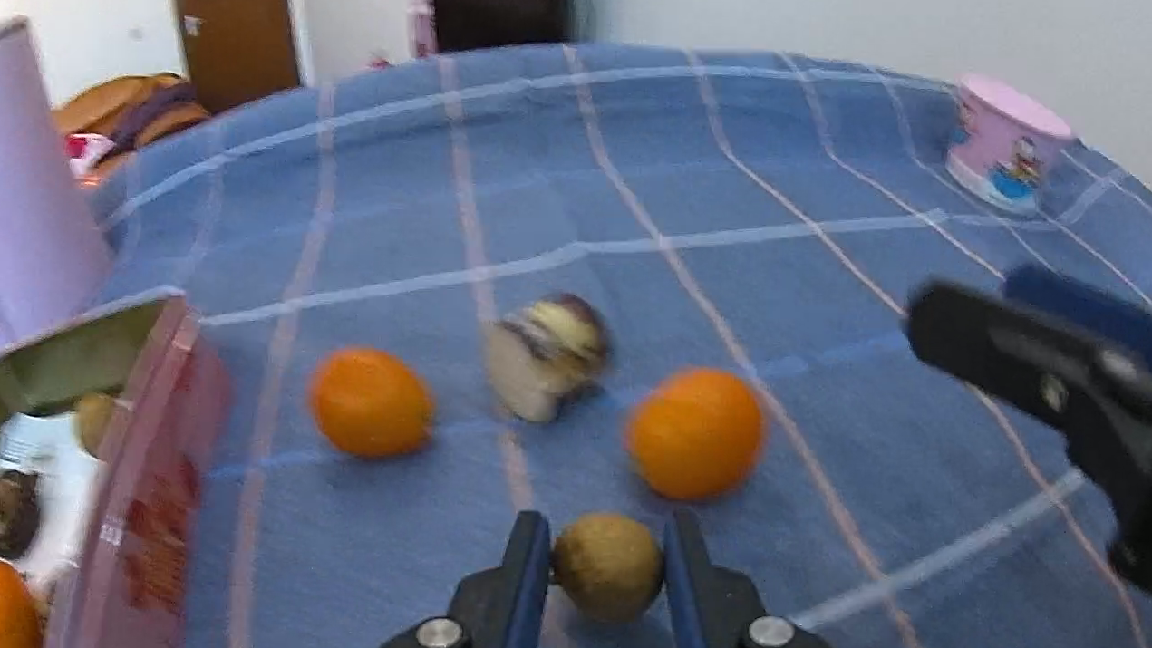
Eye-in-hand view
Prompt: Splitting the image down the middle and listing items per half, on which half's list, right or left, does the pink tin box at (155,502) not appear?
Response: right

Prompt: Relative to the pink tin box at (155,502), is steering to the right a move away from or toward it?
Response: away from

